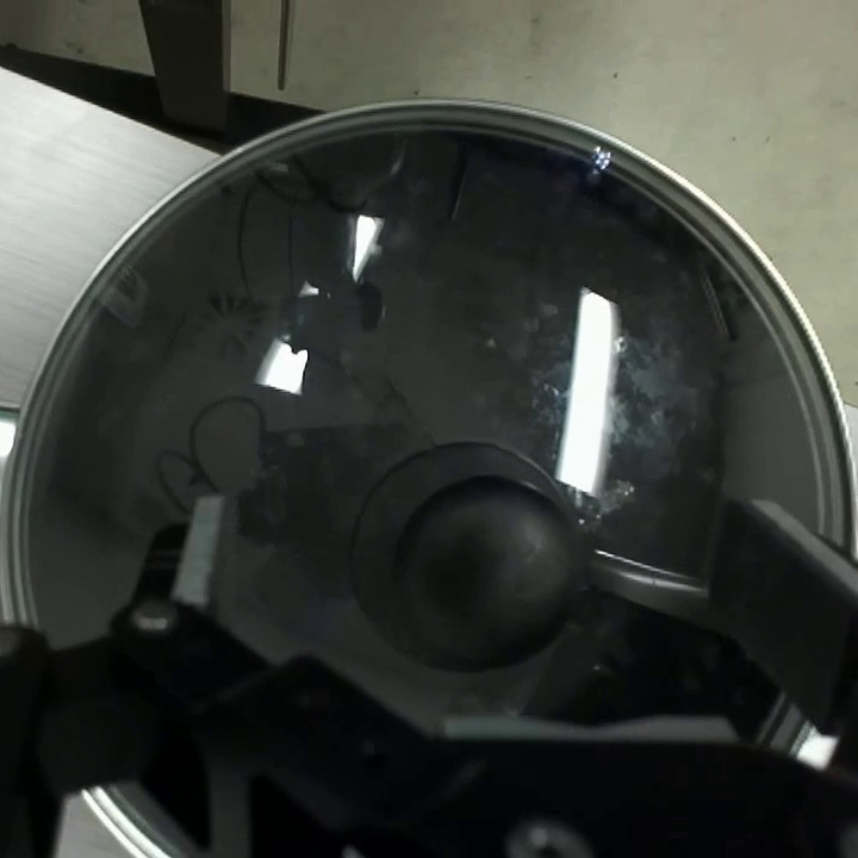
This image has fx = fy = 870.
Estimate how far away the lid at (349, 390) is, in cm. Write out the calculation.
Real size ≈ 23.4 cm
Edges: (65, 327), (851, 502)
Size in pixels = √((851 − 65)² + (502 − 327)²) = 805 px
Depth = focal length × real size / size in pixels = 870 × 23.4 / 805 = 25.3 cm
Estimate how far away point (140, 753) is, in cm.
11.8
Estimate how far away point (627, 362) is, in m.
0.243
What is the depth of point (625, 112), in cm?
123.1
